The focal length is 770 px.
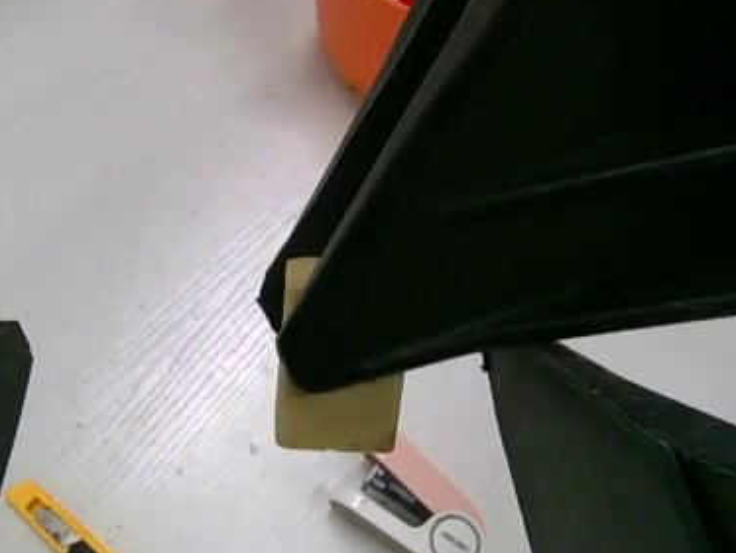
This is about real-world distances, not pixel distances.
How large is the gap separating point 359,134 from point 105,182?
0.305m

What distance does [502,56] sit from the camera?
0.354ft

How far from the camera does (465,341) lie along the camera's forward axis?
0.127 m

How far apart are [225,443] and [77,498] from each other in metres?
0.070

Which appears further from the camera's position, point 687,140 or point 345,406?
point 345,406

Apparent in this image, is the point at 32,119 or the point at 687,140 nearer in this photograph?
the point at 687,140

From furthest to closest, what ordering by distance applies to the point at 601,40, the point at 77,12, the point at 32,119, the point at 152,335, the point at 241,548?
the point at 77,12 > the point at 32,119 > the point at 152,335 > the point at 241,548 > the point at 601,40

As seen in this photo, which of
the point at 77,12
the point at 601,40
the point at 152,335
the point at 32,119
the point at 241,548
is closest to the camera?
the point at 601,40

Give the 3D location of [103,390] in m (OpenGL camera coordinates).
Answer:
(-0.126, -0.054, -0.357)

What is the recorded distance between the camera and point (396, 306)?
0.411ft

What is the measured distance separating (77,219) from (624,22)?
13.53 inches

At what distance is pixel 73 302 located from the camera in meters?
0.374

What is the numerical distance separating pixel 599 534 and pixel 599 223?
0.044 metres

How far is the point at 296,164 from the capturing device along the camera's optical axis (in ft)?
1.392

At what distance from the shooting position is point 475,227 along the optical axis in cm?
11.9

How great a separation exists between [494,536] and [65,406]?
20.6 centimetres

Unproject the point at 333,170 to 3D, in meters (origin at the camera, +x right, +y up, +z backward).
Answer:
(-0.006, 0.019, -0.139)

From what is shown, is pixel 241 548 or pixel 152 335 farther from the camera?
pixel 152 335

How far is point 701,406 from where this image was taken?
1.285ft

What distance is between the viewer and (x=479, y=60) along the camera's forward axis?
0.108 m

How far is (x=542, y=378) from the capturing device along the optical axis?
126 millimetres

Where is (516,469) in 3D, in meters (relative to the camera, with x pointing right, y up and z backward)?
(0.026, -0.034, -0.140)

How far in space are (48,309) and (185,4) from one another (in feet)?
0.700
